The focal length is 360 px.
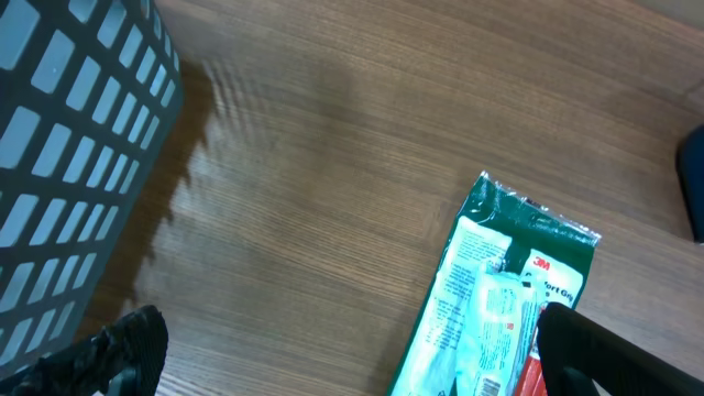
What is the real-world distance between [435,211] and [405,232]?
0.035 m

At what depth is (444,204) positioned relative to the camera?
33.8cm

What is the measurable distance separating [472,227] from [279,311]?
0.188 m

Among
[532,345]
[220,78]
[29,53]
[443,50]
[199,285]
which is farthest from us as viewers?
[443,50]

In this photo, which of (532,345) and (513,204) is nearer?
(532,345)

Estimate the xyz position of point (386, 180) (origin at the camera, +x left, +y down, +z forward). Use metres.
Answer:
(-0.032, -0.017, 0.336)

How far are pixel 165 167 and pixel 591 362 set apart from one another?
0.333 m

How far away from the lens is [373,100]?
13.58 inches

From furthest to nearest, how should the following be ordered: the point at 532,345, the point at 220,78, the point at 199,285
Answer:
1. the point at 220,78
2. the point at 199,285
3. the point at 532,345

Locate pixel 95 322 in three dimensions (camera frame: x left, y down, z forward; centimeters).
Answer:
(21.5, 10.4, 29.5)

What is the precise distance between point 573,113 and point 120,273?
455 mm

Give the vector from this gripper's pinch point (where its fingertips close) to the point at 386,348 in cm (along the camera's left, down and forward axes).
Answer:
(-3.1, 9.9, 22.0)

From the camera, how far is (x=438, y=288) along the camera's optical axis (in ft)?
1.022

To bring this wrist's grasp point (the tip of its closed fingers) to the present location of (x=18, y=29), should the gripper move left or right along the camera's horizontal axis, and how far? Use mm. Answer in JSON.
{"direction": "left", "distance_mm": 127}

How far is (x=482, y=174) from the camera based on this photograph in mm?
341

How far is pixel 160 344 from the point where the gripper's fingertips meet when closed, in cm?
4.9

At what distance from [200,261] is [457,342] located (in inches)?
9.04

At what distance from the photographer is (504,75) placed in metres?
0.362

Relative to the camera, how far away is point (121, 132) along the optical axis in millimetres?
230

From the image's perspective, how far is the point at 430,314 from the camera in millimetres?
306

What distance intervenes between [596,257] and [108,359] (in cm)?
39.8

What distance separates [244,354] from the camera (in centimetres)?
30.3

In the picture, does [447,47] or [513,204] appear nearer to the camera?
[513,204]

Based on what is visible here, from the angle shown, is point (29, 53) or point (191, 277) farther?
point (191, 277)

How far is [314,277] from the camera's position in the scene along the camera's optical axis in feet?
1.041

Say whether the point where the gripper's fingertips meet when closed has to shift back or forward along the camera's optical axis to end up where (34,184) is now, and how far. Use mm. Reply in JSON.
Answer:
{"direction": "forward", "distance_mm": 75}

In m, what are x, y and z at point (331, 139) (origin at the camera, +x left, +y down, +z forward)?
(0.020, -0.056, 0.336)
